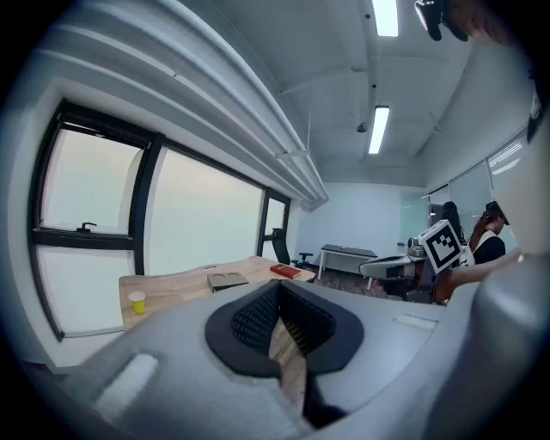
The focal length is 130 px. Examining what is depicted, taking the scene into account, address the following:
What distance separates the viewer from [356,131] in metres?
2.182

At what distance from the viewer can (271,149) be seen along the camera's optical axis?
137.4 cm

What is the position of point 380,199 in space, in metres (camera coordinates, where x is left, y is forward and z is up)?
(-2.721, 2.852, 0.479)

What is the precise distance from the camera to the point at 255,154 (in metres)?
1.441

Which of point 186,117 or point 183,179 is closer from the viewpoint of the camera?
point 186,117

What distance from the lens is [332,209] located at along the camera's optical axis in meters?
3.453

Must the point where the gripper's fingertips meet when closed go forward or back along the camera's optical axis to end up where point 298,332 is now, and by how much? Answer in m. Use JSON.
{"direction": "back", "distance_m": 0.033}

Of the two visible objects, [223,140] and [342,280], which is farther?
[342,280]

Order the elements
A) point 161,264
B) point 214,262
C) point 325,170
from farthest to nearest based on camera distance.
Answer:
point 325,170 > point 214,262 > point 161,264

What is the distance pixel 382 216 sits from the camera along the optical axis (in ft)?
9.118

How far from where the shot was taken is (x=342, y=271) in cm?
310.5

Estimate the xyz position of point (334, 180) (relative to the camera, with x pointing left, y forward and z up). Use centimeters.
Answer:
(-170.5, 352.7, 108.9)

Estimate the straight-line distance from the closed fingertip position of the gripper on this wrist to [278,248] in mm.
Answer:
1935

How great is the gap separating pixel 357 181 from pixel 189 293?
13.314 ft

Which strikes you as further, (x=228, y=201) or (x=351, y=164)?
(x=351, y=164)

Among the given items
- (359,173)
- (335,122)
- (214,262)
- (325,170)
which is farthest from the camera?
(325,170)

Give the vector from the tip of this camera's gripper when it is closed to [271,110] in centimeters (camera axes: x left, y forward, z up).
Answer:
(4.7, 69.3, 85.7)

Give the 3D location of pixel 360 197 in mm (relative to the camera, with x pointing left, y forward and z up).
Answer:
(-2270, 3123, 563)

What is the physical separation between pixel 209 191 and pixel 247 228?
819mm

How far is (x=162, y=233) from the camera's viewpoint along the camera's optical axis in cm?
95.9

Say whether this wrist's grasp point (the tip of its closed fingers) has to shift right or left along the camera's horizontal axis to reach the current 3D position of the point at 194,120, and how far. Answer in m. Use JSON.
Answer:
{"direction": "left", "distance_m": 0.646}

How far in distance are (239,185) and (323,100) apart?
2033 millimetres

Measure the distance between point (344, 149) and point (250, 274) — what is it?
3611 millimetres

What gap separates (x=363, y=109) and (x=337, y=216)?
255.1cm

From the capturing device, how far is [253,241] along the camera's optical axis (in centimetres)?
213.6

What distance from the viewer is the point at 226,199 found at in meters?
1.577

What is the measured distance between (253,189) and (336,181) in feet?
8.663
